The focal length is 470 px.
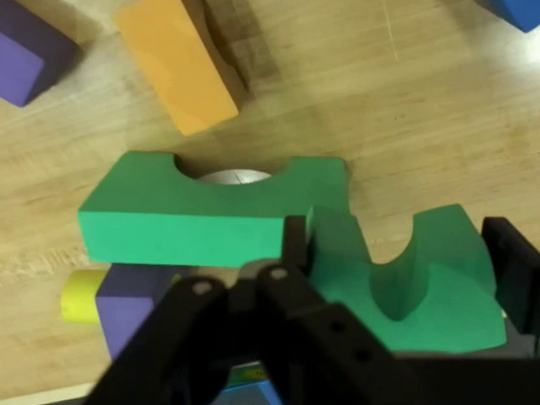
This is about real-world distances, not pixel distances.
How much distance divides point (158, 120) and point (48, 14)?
8.7cm

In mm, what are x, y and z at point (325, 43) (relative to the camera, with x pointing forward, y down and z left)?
(281, -96, -33)

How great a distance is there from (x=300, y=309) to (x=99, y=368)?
0.435 metres

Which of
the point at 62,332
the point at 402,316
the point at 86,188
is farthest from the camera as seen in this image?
the point at 62,332

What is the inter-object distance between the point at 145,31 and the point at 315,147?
0.129m

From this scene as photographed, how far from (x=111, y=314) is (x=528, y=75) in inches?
11.89

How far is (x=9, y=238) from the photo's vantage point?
391 mm

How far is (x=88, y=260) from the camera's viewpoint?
0.397 m

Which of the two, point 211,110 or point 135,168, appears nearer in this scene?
point 211,110

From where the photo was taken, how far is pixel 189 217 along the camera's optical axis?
0.865 feet

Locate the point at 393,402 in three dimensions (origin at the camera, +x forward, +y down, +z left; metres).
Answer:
(0.071, 0.031, -0.019)

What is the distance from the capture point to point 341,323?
94 millimetres

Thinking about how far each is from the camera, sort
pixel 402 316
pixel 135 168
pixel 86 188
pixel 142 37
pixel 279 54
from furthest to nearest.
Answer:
pixel 86 188 → pixel 135 168 → pixel 279 54 → pixel 142 37 → pixel 402 316

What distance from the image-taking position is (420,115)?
0.299 metres

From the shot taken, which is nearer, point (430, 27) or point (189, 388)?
point (189, 388)

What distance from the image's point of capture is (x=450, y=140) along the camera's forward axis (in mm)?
307

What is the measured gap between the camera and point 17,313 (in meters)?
0.440

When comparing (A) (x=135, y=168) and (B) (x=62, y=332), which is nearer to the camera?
(A) (x=135, y=168)

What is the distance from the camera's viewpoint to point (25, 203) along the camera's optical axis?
0.371 m

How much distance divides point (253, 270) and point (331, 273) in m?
0.025

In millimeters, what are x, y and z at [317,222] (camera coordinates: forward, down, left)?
(170, 7, -17)

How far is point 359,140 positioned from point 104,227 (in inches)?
6.61

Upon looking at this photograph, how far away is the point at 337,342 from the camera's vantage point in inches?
3.48
